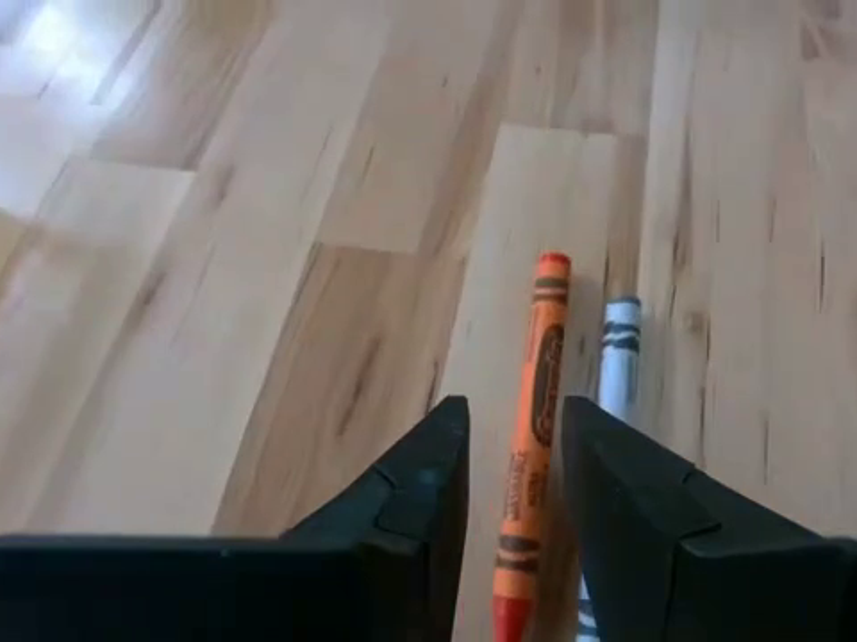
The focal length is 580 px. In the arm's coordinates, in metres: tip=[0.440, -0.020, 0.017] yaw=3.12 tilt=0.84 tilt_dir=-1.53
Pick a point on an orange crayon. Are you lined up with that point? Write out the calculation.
Orange crayon: pixel (525, 493)
Spot straight below the gripper: (521, 453)
Offset right in the picture: about 0.000 m
Offset up in the picture: about -0.008 m
Picture right, in the arm's axes = (cos(yaw), sin(yaw)) = (cos(3.12), sin(3.12)) = (-1.000, 0.022)
Picture up, in the arm's axes = (-sin(yaw), cos(yaw)) = (-0.022, -1.000)
Move = offset right * picture right + offset up * picture up = 0.000 * (-1.000, 0.022) + (-0.008) * (-0.022, -1.000) = (0.000, 0.008) m
New position = tip + move = (0.440, -0.020) + (0.000, 0.008) = (0.440, -0.012) m
Distance to move = sqrt(0.000^2 + 0.008^2) = 0.008 m
Lined up (within 0.02 m)? 0.008 < 0.02, so yes
